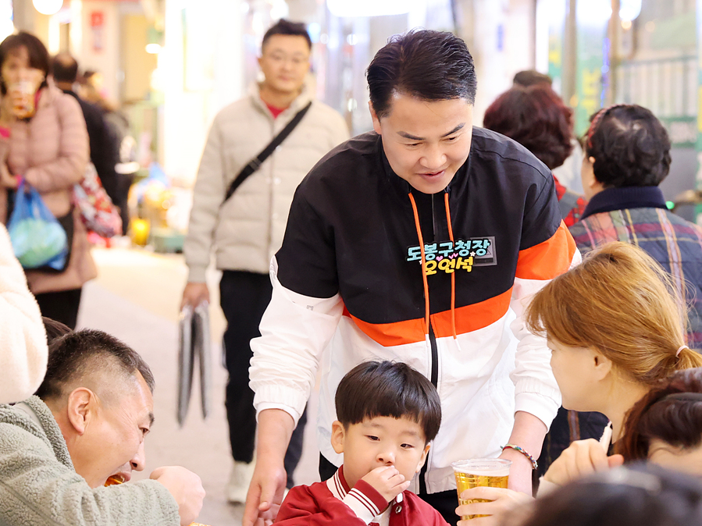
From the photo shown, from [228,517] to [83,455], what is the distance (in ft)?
11.0

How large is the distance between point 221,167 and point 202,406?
3.73 feet

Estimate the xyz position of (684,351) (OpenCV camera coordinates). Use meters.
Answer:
(0.69, 0.18, 2.83)

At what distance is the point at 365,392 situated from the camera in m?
3.13

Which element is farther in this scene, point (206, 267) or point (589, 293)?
point (206, 267)

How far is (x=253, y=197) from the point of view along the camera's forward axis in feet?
20.5

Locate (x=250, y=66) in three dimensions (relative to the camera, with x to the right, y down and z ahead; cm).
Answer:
(-141, -276, 1958)

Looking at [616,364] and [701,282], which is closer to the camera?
[616,364]

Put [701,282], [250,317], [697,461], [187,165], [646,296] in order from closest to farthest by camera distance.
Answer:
[697,461] → [646,296] → [701,282] → [250,317] → [187,165]

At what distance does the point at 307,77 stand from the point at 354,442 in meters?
3.47

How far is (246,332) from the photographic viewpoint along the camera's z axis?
620 cm

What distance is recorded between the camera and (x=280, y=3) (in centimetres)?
1808

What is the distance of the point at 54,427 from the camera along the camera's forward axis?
2.83m

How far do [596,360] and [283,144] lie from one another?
3.54 m

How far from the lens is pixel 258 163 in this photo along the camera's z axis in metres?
6.28

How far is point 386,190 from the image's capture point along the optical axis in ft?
11.0

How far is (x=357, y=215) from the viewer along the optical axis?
10.9ft

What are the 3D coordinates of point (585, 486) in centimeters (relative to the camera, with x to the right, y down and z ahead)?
(18, 18, 108)

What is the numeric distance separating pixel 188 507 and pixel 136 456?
11.8 inches

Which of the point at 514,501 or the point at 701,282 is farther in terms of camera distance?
the point at 701,282

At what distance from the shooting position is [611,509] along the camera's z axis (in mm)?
1041

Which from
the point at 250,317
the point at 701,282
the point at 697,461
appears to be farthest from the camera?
the point at 250,317

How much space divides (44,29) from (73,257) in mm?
25603
